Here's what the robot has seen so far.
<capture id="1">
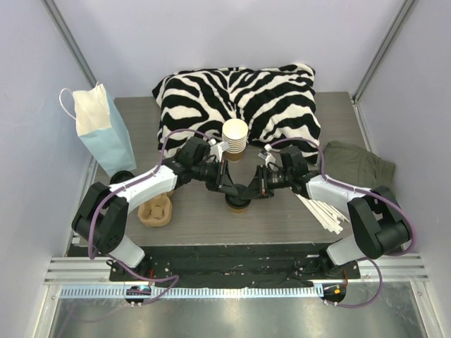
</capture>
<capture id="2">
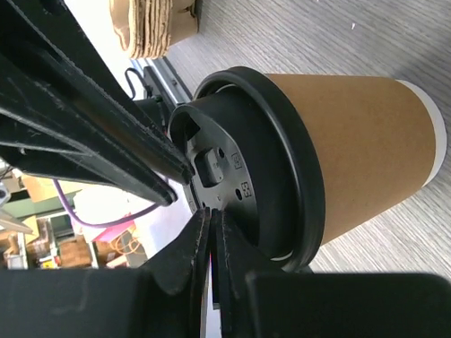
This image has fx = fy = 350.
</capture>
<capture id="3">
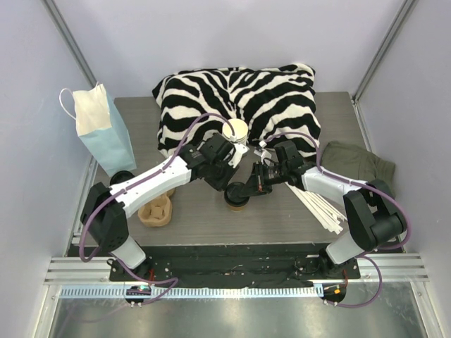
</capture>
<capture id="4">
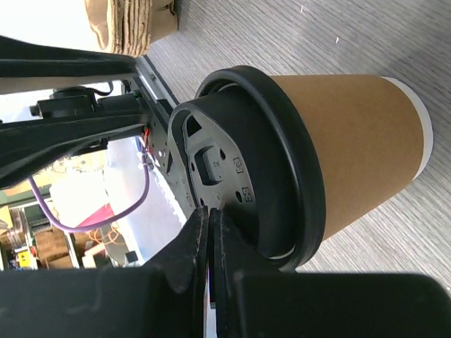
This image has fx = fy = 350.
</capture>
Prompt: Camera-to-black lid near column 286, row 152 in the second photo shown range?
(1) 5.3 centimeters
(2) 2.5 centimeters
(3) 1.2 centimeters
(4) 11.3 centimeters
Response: (4) 11.3 centimeters

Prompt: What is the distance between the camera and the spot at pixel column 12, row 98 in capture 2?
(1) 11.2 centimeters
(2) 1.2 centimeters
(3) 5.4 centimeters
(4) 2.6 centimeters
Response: (1) 11.2 centimeters

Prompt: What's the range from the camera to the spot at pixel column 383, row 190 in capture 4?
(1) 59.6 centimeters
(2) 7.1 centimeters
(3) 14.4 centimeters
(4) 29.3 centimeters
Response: (3) 14.4 centimeters

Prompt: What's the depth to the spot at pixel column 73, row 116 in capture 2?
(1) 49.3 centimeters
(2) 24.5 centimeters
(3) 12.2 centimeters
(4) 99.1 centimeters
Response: (3) 12.2 centimeters

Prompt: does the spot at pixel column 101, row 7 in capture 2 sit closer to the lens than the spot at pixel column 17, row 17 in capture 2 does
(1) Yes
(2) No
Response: (2) No

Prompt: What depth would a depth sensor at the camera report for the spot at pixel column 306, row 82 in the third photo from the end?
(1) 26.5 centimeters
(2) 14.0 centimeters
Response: (2) 14.0 centimeters

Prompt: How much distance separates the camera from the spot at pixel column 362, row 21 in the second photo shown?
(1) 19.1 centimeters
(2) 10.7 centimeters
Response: (1) 19.1 centimeters

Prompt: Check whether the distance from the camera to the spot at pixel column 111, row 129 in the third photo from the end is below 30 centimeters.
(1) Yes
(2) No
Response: (1) Yes

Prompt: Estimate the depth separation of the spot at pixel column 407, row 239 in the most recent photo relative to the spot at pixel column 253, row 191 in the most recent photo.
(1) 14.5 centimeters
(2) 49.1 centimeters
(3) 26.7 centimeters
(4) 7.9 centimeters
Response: (4) 7.9 centimeters

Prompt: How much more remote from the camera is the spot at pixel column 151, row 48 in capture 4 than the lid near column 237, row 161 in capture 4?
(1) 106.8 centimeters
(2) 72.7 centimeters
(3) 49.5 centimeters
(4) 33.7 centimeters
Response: (4) 33.7 centimeters

